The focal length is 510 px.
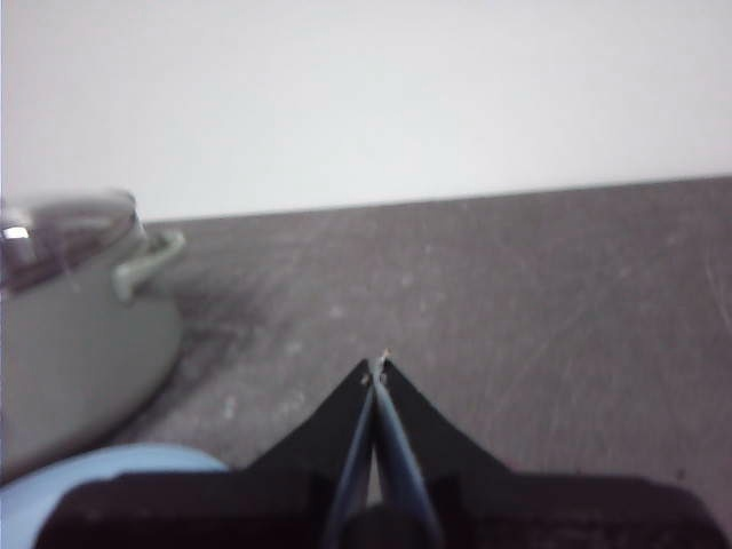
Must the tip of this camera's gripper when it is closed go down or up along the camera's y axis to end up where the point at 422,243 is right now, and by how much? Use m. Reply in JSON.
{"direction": "up", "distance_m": 0.062}

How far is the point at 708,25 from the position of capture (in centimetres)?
61.2

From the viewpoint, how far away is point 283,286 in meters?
0.568

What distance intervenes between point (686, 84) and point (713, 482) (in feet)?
1.810

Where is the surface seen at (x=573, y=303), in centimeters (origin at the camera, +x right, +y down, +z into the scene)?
(17.1, 2.7, 44.6)

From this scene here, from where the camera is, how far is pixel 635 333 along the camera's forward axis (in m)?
0.395

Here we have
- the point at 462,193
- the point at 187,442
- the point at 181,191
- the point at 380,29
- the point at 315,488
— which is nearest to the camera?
the point at 315,488

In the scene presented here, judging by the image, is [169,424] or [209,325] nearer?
[169,424]

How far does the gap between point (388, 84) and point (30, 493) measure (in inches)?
24.11

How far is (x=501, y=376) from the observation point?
14.68 inches

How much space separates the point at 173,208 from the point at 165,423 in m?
0.568

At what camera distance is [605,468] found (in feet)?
0.945

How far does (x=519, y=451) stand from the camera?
30.8cm

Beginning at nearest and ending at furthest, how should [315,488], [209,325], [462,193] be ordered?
1. [315,488]
2. [209,325]
3. [462,193]

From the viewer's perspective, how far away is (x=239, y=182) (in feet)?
2.718

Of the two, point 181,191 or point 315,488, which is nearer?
point 315,488

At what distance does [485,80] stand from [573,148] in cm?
15.1

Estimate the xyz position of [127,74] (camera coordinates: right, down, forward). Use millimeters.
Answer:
(-367, -294, 769)

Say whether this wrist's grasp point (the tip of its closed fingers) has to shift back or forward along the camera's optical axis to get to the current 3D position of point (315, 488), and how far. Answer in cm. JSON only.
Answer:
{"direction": "back", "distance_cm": 7.4}

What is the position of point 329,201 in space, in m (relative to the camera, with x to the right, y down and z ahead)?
(-0.072, -0.113, 0.816)

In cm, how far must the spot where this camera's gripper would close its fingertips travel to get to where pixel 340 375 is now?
27.6

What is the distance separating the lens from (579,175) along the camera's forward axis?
72.1 cm

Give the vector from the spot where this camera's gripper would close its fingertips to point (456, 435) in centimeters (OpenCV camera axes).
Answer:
(1.5, 0.3, -4.2)

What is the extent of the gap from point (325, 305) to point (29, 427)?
26.4 cm

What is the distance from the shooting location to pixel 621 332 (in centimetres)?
39.9

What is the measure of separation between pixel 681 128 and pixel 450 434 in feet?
2.372

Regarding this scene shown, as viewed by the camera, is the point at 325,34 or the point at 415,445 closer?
the point at 415,445
